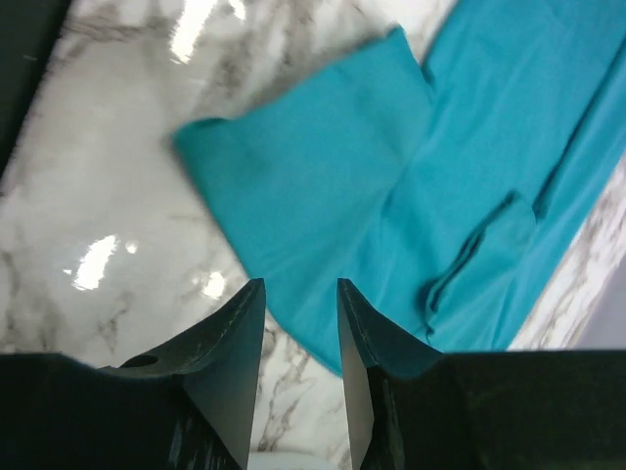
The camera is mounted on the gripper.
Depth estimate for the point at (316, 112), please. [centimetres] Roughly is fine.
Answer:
Roughly 20 cm
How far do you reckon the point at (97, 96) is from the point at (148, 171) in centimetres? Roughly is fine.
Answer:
Roughly 4 cm
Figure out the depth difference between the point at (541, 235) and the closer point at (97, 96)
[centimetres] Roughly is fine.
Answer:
Roughly 23 cm
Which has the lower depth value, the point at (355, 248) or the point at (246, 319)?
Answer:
The point at (246, 319)
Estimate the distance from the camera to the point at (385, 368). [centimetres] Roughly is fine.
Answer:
Roughly 6 cm
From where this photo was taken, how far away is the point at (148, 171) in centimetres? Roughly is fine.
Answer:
Roughly 17 cm
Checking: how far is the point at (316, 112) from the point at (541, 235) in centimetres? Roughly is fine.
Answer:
Roughly 30 cm
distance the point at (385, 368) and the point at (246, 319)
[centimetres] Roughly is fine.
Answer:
Roughly 5 cm
